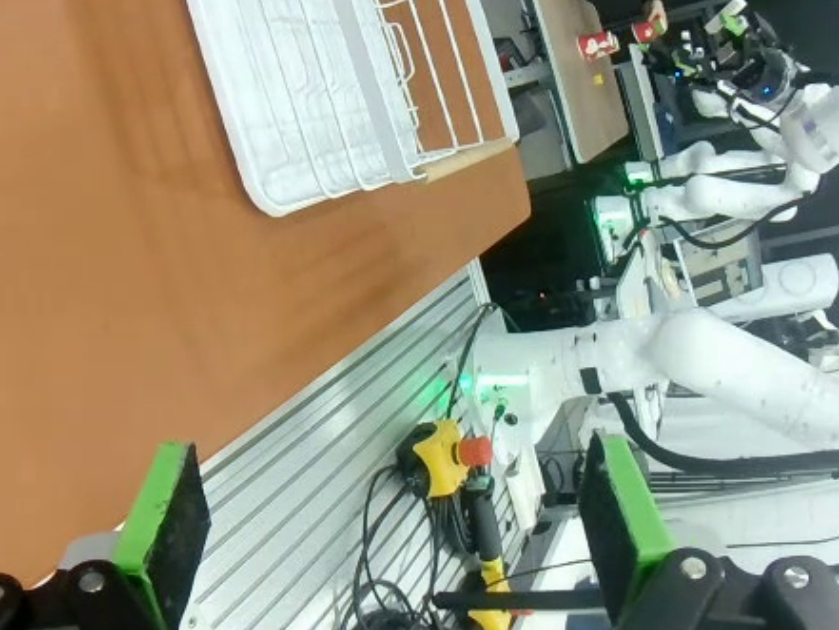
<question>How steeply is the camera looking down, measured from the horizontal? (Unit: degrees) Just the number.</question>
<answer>26</answer>
